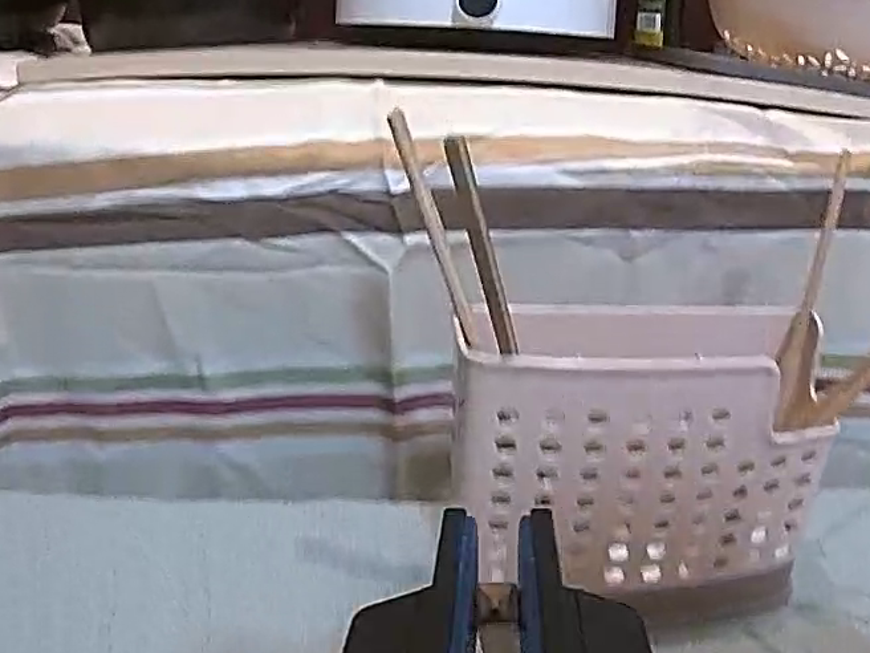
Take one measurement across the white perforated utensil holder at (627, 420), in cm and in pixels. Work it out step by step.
Physical size ≈ 13.8 cm
Edge pixels: (642, 592), (644, 308)
Apparent size = √((644 − 642)² + (592 − 308)²) = 284 px
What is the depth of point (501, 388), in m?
0.33
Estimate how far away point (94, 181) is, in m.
0.49
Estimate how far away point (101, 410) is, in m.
0.54
